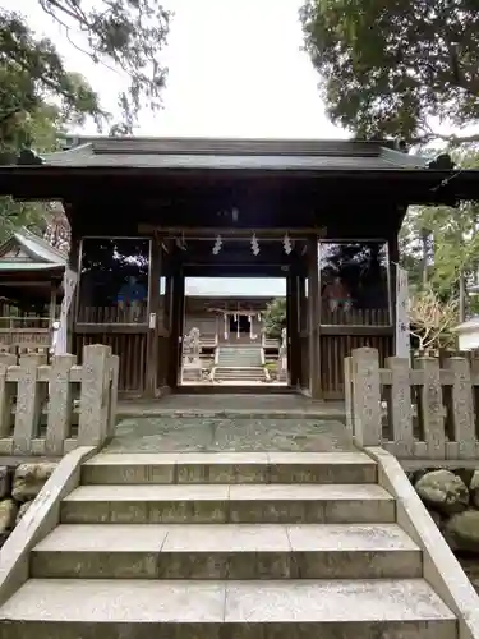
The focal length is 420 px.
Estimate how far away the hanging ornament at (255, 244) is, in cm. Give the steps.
Edges: (252, 234), (257, 255)
Actual size ≈ 32.2 cm
Size in pixels = √((257 - 252)² + (255 - 234)²) = 22 px
Distance from the camera = focal length × actual size / size in pixels = 420 × 32.2 / 22 = 614.7 cm
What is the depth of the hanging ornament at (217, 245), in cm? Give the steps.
Edges: (220, 235), (213, 255)
Actual size ≈ 30.0 cm
Size in pixels = √((220 - 213)² + (255 - 235)²) = 21 px
Distance from the camera = focal length × actual size / size in pixels = 420 × 30.0 / 21 = 600.0 cm
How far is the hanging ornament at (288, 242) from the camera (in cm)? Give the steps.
Edges: (285, 233), (289, 254)
Actual size ≈ 30.6 cm
Size in pixels = √((289 - 285)² + (254 - 233)²) = 21 px
Distance from the camera = focal length × actual size / size in pixels = 420 × 30.6 / 21 = 612.0 cm
